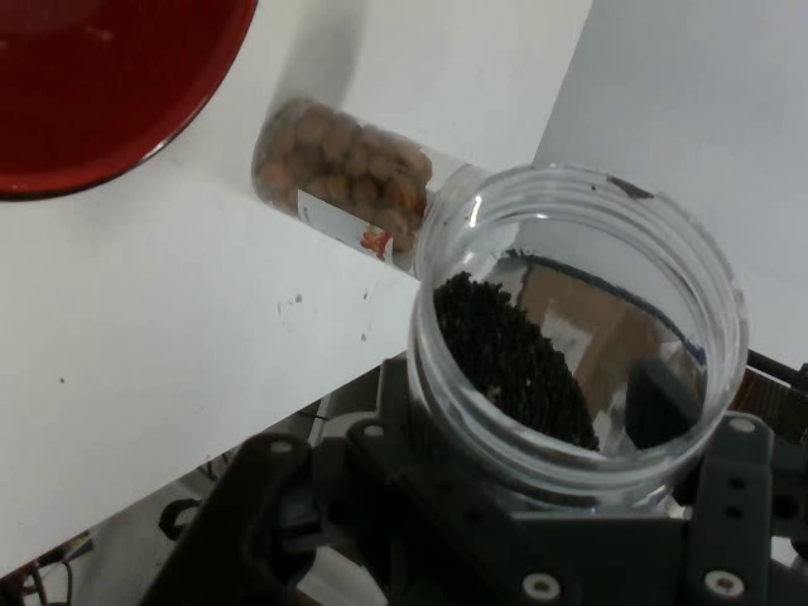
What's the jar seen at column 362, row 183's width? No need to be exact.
about 6 centimetres
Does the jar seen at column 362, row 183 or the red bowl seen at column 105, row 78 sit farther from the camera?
the jar
